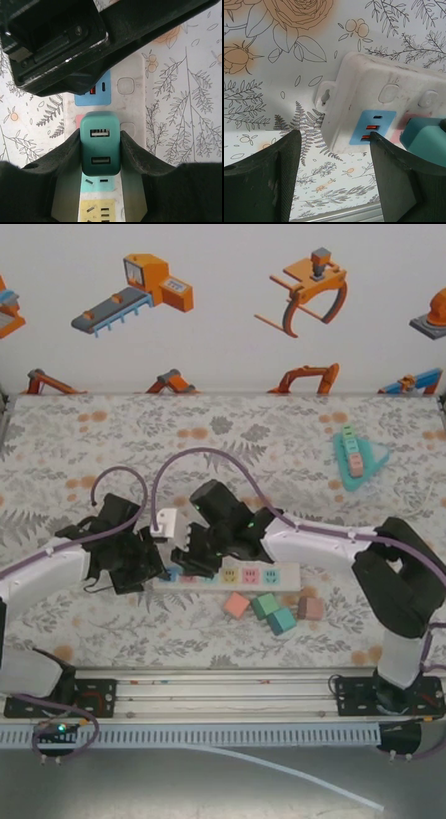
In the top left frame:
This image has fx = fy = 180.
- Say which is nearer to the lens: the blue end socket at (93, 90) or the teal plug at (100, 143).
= teal plug
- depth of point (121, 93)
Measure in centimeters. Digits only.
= 17.0
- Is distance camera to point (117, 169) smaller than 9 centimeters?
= nope
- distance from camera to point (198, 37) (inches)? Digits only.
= 7.9
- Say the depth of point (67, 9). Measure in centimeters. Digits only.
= 8.2
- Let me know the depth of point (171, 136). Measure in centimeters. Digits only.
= 20.7
